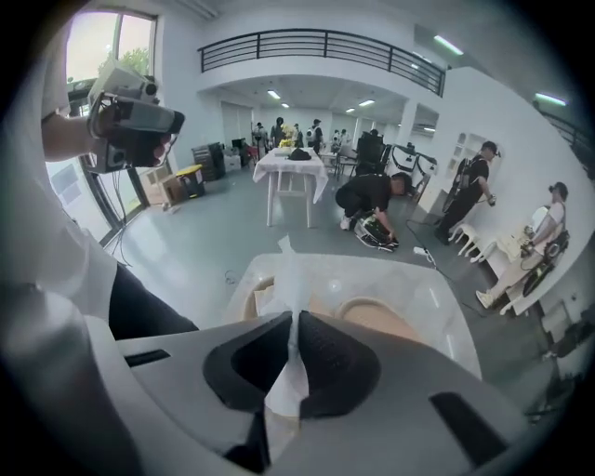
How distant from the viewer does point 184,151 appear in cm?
236.0

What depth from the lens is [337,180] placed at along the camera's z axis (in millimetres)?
3005

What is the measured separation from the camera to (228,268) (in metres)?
1.233

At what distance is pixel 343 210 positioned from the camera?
81.16 inches

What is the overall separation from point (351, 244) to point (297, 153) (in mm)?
1108

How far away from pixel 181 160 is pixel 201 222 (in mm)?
2208

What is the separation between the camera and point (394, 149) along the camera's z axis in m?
2.287

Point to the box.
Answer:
(258, 298)

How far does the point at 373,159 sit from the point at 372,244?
1.869 m

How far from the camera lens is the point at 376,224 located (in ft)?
4.794

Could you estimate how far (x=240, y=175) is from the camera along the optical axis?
10.000 feet

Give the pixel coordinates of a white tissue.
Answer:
(288,278)

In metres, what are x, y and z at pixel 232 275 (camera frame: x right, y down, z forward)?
(-0.599, 0.321, 1.183)

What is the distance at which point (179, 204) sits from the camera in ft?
6.645

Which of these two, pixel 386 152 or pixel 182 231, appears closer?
pixel 182 231

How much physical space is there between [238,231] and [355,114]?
6959 millimetres

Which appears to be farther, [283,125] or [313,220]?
[313,220]

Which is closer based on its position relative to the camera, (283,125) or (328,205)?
(283,125)

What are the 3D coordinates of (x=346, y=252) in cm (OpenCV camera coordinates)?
(51.0, 12.9, 145.2)
